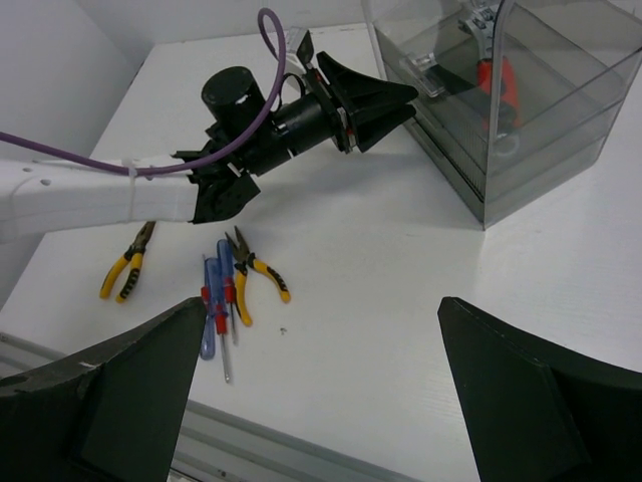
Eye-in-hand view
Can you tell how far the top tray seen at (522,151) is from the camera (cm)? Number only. 37.4
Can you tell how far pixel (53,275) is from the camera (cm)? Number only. 69.4
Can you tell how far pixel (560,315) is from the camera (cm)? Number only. 41.7
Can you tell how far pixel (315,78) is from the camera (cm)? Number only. 44.6
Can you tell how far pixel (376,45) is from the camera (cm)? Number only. 49.2
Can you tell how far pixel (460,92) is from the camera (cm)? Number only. 41.3
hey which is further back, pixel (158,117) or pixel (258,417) pixel (158,117)
